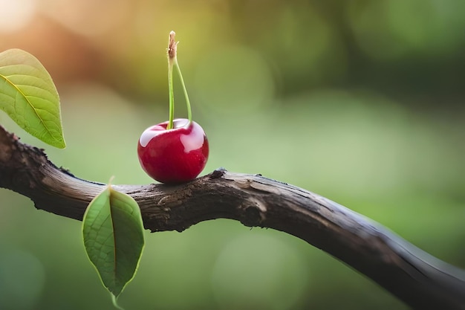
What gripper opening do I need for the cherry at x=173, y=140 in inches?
1 inch

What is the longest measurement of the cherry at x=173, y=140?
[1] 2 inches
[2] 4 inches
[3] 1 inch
[1]

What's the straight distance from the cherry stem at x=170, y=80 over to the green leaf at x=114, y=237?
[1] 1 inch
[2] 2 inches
[2]

